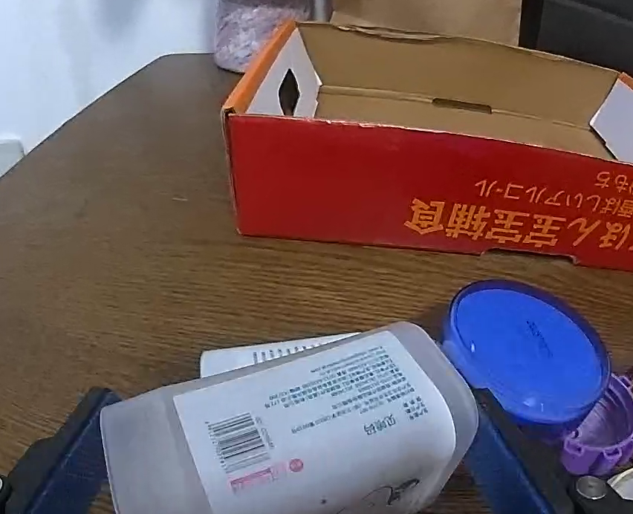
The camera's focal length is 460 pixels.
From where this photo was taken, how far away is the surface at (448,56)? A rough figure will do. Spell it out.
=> thirty-seven centimetres
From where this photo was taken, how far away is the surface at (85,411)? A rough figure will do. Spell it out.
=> nine centimetres
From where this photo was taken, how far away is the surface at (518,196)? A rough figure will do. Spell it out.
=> twenty centimetres
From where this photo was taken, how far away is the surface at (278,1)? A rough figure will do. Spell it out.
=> forty centimetres
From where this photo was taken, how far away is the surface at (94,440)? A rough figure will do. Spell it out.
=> nine centimetres
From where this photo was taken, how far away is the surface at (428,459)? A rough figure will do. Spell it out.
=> nine centimetres
